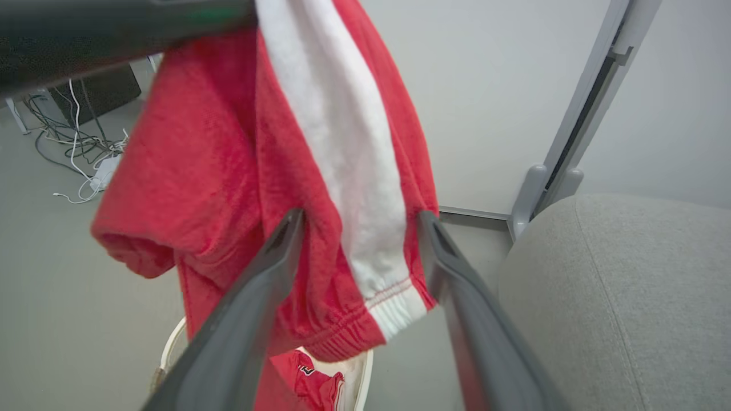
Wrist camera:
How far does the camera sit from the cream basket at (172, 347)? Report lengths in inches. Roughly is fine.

16 in

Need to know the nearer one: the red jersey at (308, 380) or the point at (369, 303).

the point at (369, 303)

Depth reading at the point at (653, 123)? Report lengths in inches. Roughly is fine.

21 in

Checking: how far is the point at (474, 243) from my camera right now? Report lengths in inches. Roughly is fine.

31 in

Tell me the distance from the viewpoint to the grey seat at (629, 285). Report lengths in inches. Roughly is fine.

11 in

